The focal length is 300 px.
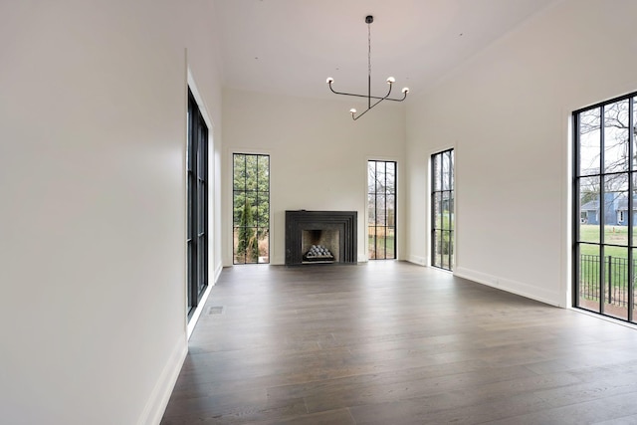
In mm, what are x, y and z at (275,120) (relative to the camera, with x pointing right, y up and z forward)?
(-980, 2073, 6859)

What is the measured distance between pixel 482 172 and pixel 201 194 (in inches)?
178

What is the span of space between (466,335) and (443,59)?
4.72m

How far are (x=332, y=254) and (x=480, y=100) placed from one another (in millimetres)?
4337

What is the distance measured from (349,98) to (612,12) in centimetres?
457

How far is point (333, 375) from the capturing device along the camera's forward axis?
2.18m

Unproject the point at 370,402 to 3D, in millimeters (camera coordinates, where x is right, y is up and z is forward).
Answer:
(325, -1182, 1884)

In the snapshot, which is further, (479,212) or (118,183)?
(479,212)

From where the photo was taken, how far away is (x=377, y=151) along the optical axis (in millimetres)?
7422

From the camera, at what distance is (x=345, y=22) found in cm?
430

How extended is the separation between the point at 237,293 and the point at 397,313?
2.28 m

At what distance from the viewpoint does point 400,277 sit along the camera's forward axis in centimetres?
557

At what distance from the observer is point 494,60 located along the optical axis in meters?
4.87

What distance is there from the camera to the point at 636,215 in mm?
3195

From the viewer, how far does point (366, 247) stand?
732 cm

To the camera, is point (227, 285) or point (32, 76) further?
point (227, 285)

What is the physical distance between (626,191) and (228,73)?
20.6ft

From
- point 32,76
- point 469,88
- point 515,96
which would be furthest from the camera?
point 469,88

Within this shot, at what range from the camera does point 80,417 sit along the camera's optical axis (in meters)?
0.95

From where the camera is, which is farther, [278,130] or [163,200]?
[278,130]

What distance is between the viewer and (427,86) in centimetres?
651

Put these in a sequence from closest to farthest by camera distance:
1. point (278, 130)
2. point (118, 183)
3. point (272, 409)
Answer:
point (118, 183), point (272, 409), point (278, 130)

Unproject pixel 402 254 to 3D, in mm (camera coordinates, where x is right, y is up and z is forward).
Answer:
(2091, -1039, 7531)
